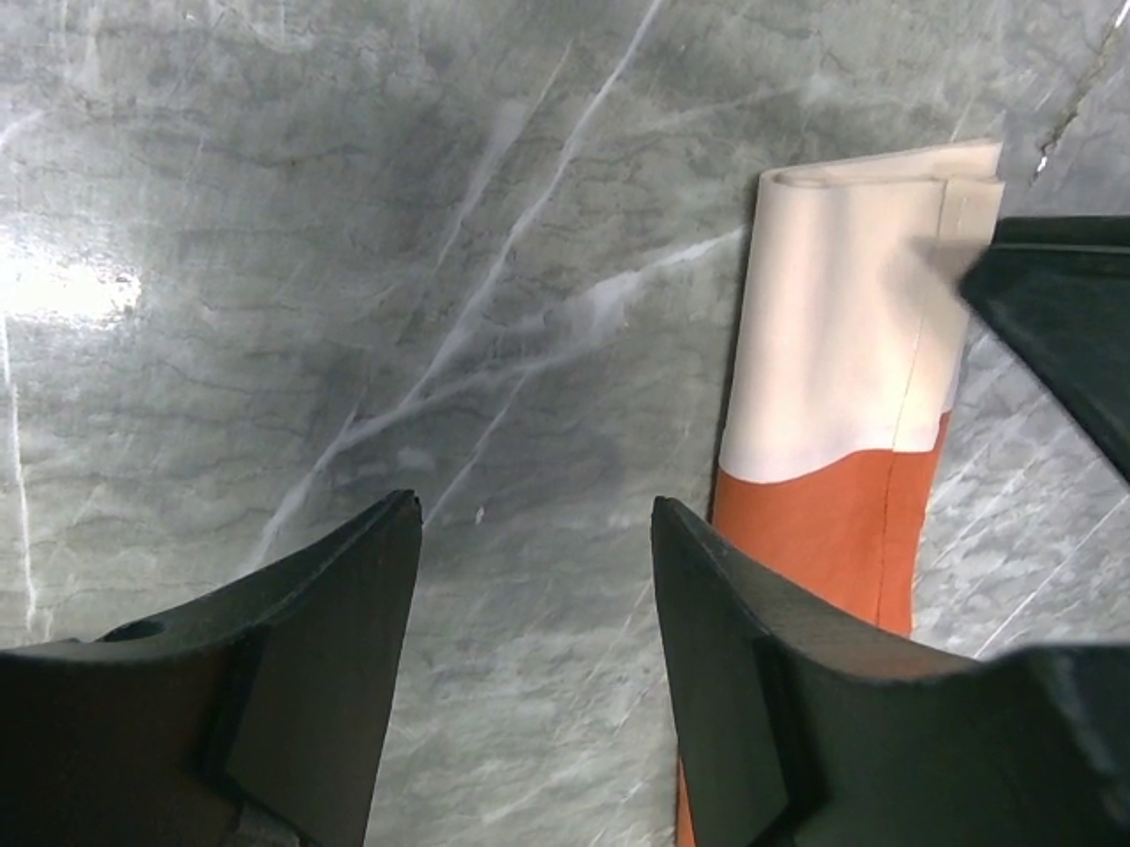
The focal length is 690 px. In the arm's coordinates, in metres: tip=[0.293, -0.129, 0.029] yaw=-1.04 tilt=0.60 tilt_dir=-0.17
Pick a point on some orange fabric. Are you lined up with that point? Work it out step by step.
Orange fabric: pixel (837, 528)
Where the gripper would land if it went straight down: (504, 469)
Error right in the image ≈ 0.097 m
Error up in the image ≈ -0.033 m
Image right, in the arm's axes = (cos(yaw), sin(yaw)) = (cos(-1.04), sin(-1.04)) = (0.506, -0.862)
Image up, in the arm's axes = (-sin(yaw), cos(yaw)) = (0.862, 0.506)
Move = error right × image right + error up × image up = 0.097 × (0.506, -0.862) + (-0.033) × (0.862, 0.506) = (0.021, -0.100) m
Goal = tip + move = (0.293, -0.129) + (0.021, -0.100) = (0.314, -0.229) m
Length of the move = √(0.021² + (-0.100)²) = 0.102 m
Lined up (within 0.02 m)? 0.102 ≥ 0.02, so no
